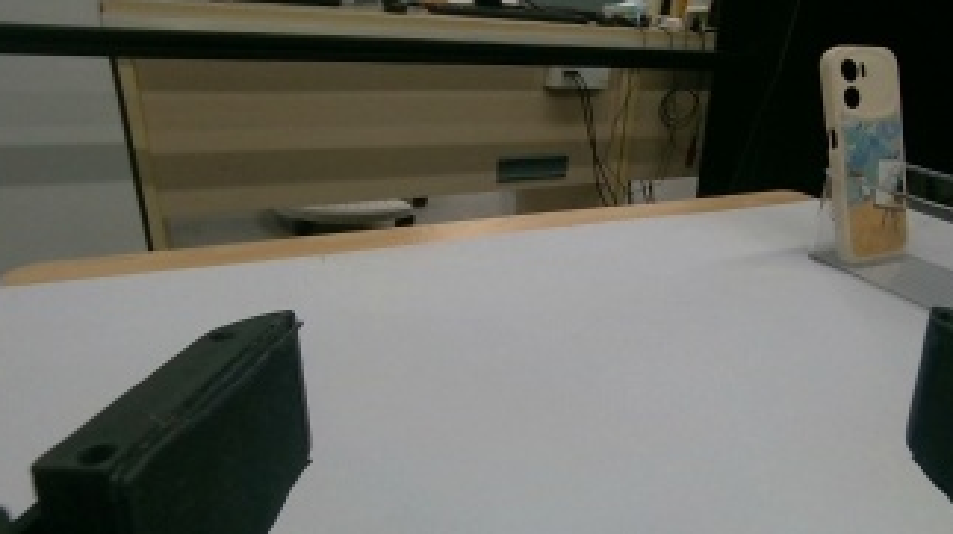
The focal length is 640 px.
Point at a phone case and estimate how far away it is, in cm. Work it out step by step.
Position in the image: (860, 87)
Endpoints: (858, 47), (870, 257)
Apparent span = sqrt((870 - 858)^2 + (257 - 47)^2) = 210 px
Real span: about 16.4 cm
Depth = focal length * real span / apparent span = 640 * 16.4 / 210 = 50.0 cm
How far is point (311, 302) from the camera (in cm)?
39.2
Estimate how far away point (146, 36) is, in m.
0.947
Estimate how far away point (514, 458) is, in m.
0.272
